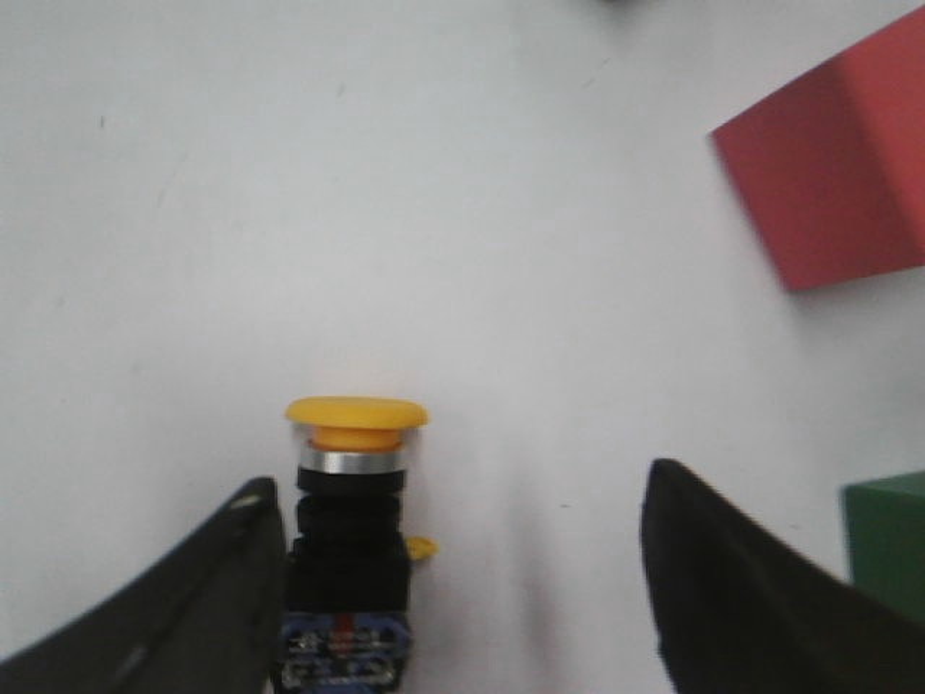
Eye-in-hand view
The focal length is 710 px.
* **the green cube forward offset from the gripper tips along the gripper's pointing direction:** 8.0 cm
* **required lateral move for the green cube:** right
